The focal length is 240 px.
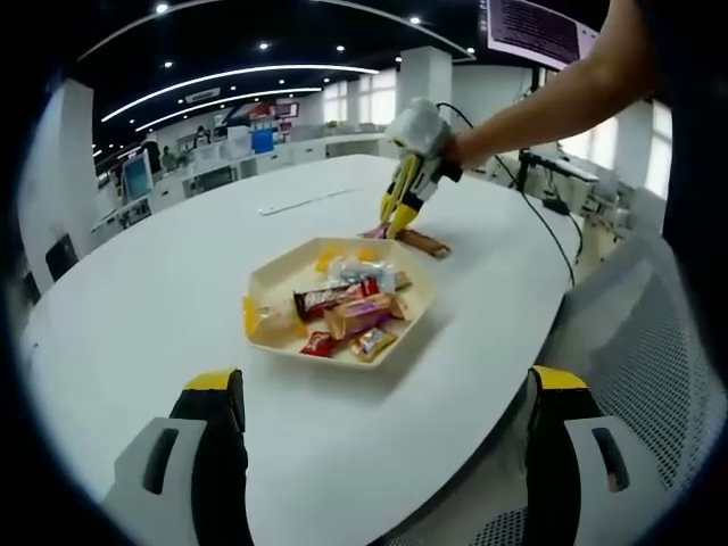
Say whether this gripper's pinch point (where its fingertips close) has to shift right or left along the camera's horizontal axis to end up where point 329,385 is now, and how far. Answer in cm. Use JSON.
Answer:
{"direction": "left", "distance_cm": 4.2}

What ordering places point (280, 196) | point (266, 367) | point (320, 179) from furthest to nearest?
point (320, 179) > point (280, 196) > point (266, 367)

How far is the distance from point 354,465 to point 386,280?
0.655 ft

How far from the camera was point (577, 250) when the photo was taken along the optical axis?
15.67 inches

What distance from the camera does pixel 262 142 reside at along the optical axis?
203.8 cm

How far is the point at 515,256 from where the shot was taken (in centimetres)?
36.9

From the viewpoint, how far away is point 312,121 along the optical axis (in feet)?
17.547

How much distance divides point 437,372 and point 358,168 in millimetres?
901

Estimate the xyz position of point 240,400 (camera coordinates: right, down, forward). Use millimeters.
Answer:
(-66, 62, 88)

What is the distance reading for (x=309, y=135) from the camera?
3.560 meters

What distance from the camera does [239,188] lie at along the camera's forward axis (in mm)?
789

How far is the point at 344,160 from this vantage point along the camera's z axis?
1106 millimetres

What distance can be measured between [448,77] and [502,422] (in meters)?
5.044

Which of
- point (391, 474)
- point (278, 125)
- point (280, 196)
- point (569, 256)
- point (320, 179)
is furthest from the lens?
point (278, 125)

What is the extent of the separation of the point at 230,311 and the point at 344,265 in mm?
161

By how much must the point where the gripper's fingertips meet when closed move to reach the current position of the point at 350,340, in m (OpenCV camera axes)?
(-0.025, 0.015, 0.095)

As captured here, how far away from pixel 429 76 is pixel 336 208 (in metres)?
4.246

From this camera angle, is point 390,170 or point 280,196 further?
point 390,170

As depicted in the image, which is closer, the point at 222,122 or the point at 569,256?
the point at 569,256

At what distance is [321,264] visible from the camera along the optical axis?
302 millimetres

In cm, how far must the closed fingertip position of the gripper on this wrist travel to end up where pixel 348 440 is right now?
8.5

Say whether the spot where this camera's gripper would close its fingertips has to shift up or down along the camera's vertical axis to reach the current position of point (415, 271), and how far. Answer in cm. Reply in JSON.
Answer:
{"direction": "up", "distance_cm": 5.0}

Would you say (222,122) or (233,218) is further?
(222,122)

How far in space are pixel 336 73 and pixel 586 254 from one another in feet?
21.347

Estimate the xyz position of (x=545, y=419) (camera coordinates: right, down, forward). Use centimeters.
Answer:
(6.1, 5.5, 6.1)

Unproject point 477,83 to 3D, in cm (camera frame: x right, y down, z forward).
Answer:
(191.7, -371.5, 340.5)

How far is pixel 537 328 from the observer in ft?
0.780
